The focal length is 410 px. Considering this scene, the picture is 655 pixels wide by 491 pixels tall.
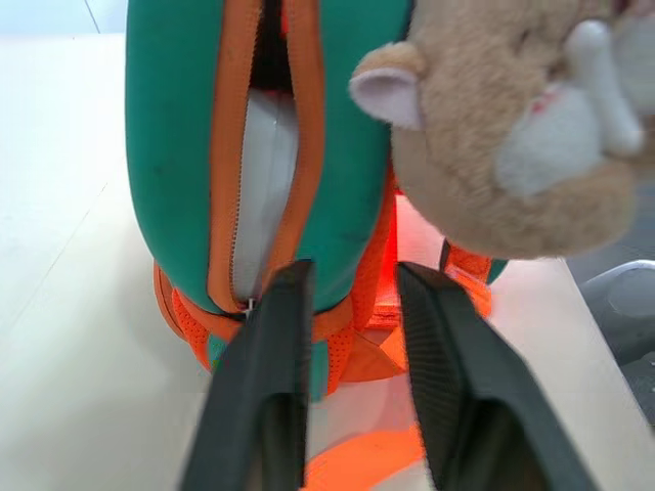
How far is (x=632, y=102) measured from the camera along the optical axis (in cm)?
7.6

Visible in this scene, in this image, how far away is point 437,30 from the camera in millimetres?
86

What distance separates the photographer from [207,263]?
132mm

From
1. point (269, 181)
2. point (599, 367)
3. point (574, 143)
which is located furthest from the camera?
point (599, 367)

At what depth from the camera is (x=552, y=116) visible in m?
0.079

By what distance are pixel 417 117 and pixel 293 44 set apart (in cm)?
3.4

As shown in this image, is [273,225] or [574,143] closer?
[574,143]

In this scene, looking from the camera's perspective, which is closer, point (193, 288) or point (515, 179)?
point (515, 179)

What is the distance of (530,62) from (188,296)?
0.412 feet

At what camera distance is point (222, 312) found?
0.155 m

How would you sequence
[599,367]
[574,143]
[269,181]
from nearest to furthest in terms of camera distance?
[574,143], [269,181], [599,367]

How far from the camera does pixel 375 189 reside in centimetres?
12.2

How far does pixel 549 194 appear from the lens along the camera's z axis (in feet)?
0.272

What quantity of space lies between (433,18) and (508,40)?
0.017 metres

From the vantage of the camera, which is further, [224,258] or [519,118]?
[224,258]

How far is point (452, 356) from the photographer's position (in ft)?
0.207

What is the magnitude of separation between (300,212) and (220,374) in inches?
2.67

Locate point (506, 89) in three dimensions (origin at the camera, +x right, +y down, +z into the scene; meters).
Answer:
(0.036, -0.032, 0.080)

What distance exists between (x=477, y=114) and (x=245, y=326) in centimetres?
6.3

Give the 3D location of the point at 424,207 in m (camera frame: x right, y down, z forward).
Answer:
(0.025, -0.010, 0.103)

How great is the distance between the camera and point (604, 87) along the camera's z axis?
3.01 inches

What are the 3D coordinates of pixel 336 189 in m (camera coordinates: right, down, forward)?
(0.003, -0.017, 0.118)
